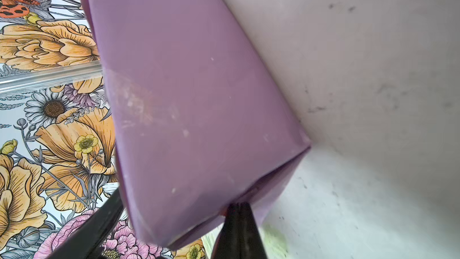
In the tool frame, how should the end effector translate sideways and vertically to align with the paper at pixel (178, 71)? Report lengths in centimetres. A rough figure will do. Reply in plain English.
The sideways and vertical offset from the gripper's axis to the paper at pixel (178, 71) is 3 cm to the left and 6 cm up.
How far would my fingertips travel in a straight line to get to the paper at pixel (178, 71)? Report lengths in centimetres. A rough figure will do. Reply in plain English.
The paper at pixel (178, 71) is located 7 cm from the end effector's fingertips.
